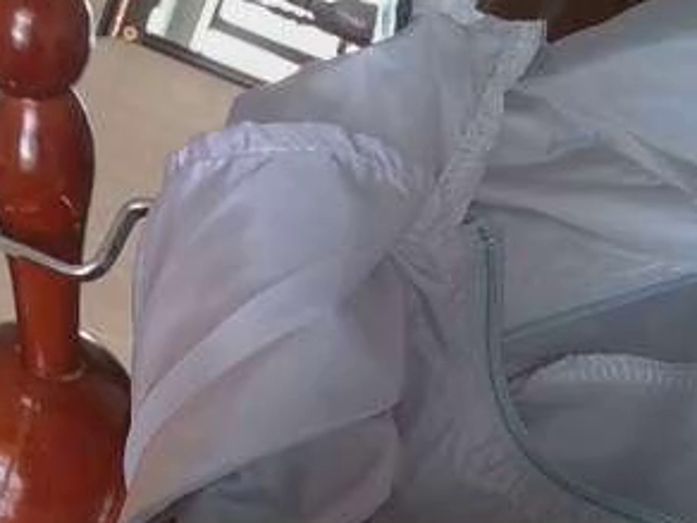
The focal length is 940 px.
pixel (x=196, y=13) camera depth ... 125.1 inches.
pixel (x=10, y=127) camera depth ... 9.1 inches.
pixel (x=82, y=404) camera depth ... 10.9 inches.
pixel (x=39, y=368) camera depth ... 10.8 inches.
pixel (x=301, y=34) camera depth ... 126.8 inches.
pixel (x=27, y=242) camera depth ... 9.8 inches.
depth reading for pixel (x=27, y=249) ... 9.8 inches.
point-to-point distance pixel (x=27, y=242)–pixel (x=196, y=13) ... 120.9 inches.
